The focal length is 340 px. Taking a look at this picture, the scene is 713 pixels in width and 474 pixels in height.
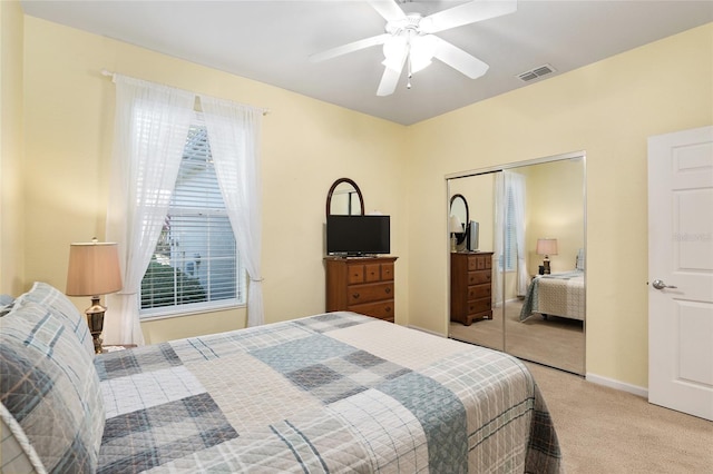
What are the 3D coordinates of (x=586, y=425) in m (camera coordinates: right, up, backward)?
(1.57, -1.29, -2.33)

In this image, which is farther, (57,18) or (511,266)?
(511,266)

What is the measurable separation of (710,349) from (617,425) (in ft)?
2.79

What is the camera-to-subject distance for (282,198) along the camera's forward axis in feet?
11.7

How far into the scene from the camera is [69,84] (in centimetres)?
251

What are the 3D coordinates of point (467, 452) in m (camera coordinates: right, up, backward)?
(0.40, -0.77, -1.22)

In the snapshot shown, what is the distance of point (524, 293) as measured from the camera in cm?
362

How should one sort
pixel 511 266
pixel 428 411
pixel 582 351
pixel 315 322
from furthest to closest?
pixel 511 266 → pixel 582 351 → pixel 315 322 → pixel 428 411

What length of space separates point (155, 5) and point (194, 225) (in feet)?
5.50

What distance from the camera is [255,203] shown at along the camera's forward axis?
329cm

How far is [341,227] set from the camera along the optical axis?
150 inches

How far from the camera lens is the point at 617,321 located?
2.90 meters

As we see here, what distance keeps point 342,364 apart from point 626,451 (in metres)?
1.89

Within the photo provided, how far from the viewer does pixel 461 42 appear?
2.72 m

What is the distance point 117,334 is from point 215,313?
2.49 ft

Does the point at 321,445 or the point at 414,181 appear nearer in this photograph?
the point at 321,445

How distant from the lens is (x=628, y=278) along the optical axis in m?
2.84

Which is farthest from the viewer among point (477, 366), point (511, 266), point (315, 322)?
point (511, 266)

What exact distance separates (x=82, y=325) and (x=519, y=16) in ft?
10.5

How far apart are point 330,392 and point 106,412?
76 centimetres

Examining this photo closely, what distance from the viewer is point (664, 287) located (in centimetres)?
257

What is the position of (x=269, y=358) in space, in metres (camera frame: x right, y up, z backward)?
(-0.42, -0.59, -1.65)

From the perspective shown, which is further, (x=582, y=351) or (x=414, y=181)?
(x=414, y=181)
